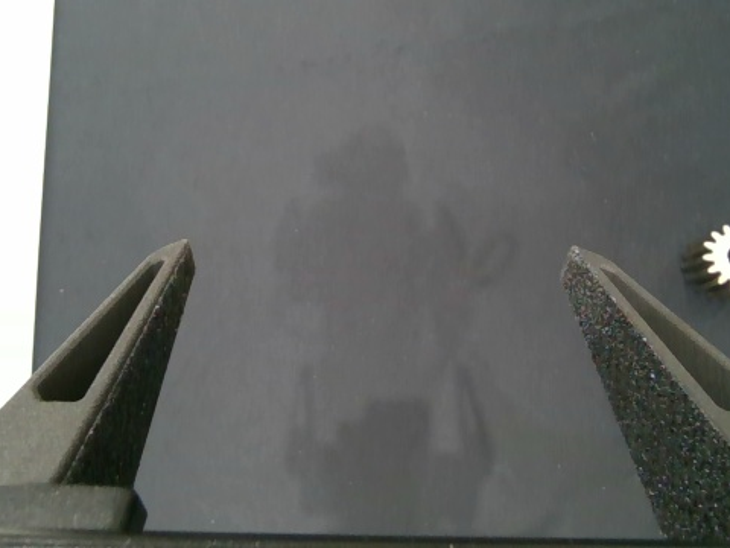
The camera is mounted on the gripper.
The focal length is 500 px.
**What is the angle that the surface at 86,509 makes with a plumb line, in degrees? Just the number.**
48

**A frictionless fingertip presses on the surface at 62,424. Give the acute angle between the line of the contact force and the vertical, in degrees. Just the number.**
46

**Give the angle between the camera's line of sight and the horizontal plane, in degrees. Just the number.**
78

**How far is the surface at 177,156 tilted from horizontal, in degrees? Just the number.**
0

